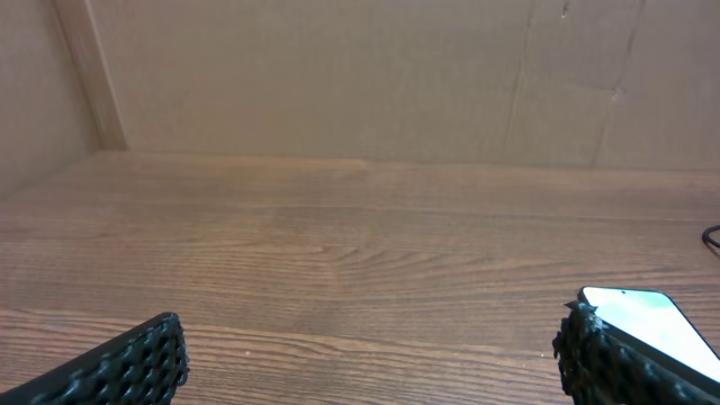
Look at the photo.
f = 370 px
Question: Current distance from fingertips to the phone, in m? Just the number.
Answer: 0.317

